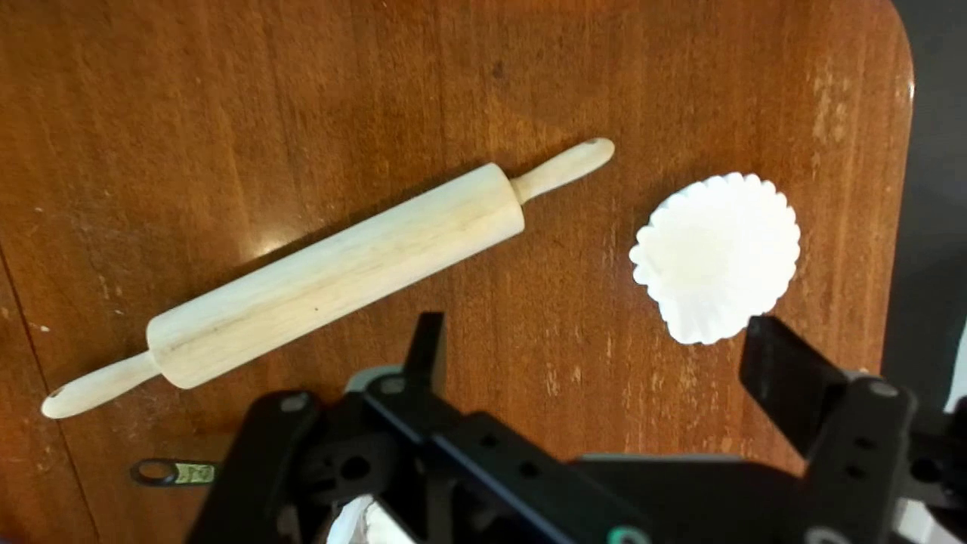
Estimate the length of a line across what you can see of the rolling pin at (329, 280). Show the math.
Actual span ≈ 45.0 cm
Edge pixels: (43, 413), (614, 149)
Span in the image = √((614 - 43)² + (413 - 149)²) = 629 px
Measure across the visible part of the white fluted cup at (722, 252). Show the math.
Actual span ≈ 13.8 cm
Edge pixels: (651, 299), (792, 207)
Span in the image = √((792 - 651)² + (299 - 207)²) = 168 px
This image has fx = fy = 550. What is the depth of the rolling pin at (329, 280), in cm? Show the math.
Distance = focal length · actual span / span in the image = 550 · 45.0 / 629 = 39.3 cm
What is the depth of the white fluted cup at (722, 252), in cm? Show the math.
Distance = focal length · actual span / span in the image = 550 · 13.8 / 168 = 45.2 cm
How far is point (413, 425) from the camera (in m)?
0.101
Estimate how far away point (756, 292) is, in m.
0.480
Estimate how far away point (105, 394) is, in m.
0.387
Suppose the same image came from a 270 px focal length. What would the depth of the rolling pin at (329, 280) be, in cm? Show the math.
Distance = focal length · actual span / span in the image = 270 · 45.0 / 629 = 19.3 cm
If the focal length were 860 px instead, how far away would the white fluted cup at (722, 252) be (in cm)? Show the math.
Distance = focal length · actual span / span in the image = 860 · 13.8 / 168 = 70.6 cm
